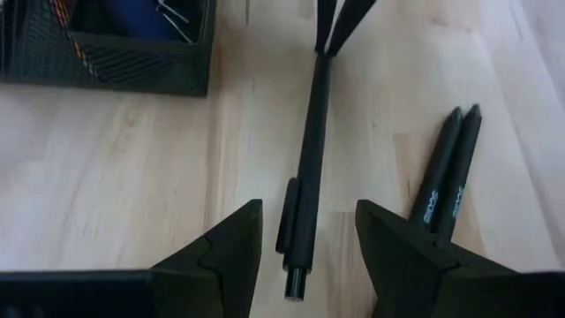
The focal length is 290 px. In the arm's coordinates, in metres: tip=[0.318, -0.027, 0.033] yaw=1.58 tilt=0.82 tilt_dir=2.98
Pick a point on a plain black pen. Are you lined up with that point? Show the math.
Plain black pen: at (460, 164)
Where the gripper would land if it went straight down: (295, 230)
Error right in the image ≈ 0.091 m
Error up in the image ≈ 0.036 m
Image right, in the arm's axes = (cos(yaw), sin(yaw)) = (cos(1.58), sin(1.58)) = (-0.009, 1.000)
Image up, in the arm's axes = (-sin(yaw), cos(yaw)) = (-1.000, -0.009)
Move = error right × image right + error up × image up = 0.091 × (-0.009, 1.000) + 0.036 × (-1.000, -0.009) = (-0.037, 0.091) m
Target = tip + move = (0.318, -0.027) + (-0.037, 0.091) = (0.281, 0.064) m
Distance to move = √((-0.037)² + 0.091²) = 0.098 m
Lined up (within 0.02 m)? 0.098 ≥ 0.02, so no
